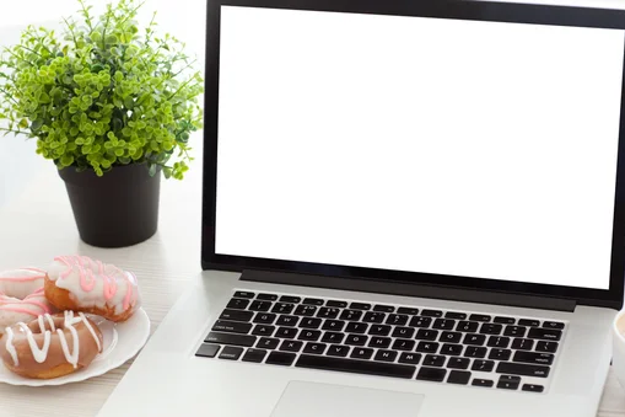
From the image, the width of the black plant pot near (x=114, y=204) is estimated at eight centimetres.
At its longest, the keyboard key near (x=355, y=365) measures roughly nine centimetres.
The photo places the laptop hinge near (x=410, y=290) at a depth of one hundred forty-three centimetres.
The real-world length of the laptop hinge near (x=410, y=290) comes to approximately twenty-eight centimetres.
